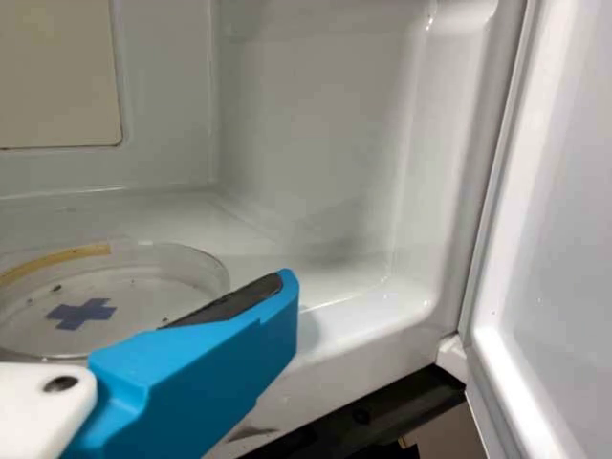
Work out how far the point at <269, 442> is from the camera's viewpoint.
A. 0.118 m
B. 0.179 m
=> B.
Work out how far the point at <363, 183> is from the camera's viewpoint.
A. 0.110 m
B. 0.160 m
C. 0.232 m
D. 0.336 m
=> C.
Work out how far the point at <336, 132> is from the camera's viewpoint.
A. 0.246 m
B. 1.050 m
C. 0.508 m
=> A.
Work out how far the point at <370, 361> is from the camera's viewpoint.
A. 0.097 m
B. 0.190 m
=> B.
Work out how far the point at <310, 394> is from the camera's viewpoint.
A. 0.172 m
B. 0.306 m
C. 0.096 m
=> A.
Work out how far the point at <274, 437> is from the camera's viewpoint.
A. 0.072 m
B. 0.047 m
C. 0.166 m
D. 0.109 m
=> C.
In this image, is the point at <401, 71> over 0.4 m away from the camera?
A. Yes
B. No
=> B.
